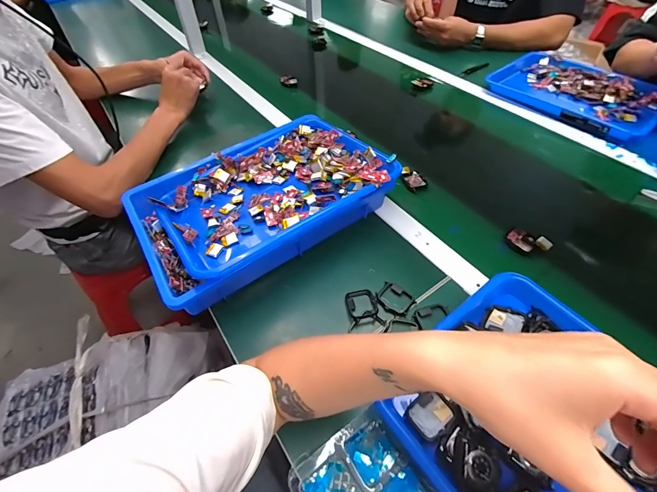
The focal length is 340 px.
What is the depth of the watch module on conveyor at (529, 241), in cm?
49.3
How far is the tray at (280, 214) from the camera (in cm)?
52.8
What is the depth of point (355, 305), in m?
0.436
